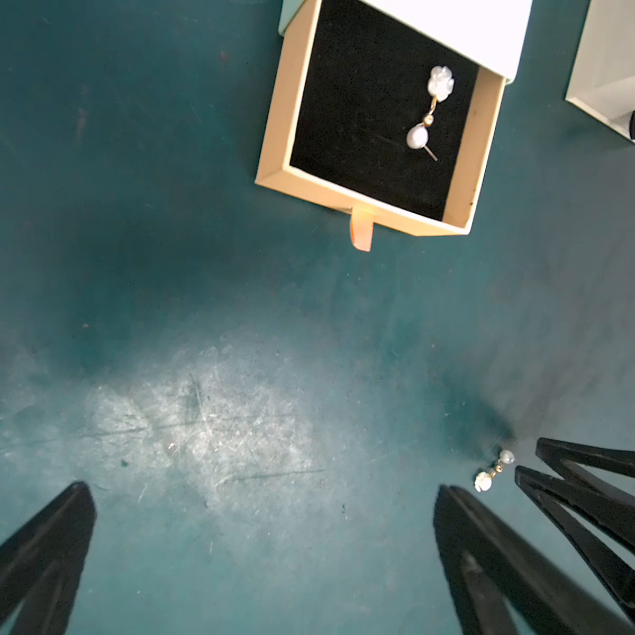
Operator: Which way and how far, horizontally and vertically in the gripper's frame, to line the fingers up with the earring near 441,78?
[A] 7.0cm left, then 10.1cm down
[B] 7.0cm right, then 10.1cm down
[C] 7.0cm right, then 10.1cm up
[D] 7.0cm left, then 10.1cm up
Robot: C
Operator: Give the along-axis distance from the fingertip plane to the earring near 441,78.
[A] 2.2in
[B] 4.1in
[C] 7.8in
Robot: B
